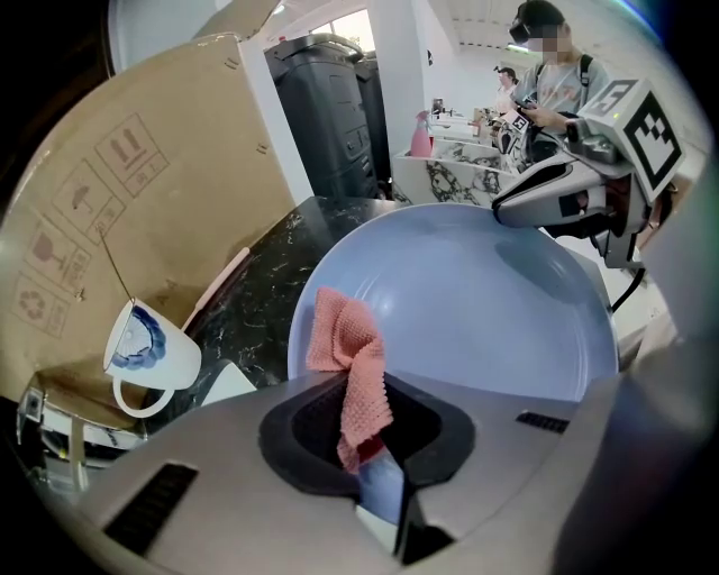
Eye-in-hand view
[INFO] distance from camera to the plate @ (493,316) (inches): 5
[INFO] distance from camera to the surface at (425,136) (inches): 19
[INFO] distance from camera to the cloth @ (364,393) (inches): 3
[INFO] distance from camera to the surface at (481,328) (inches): 5
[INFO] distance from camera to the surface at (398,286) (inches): 6
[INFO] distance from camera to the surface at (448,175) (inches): 19
